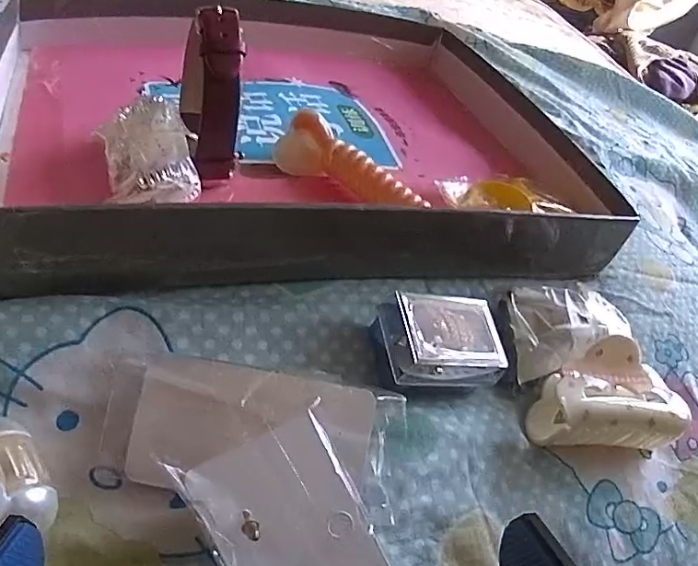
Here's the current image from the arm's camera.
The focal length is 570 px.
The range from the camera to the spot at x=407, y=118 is 13.1 in.
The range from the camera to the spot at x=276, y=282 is 8.0 in.
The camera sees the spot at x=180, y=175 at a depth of 7.6 in.
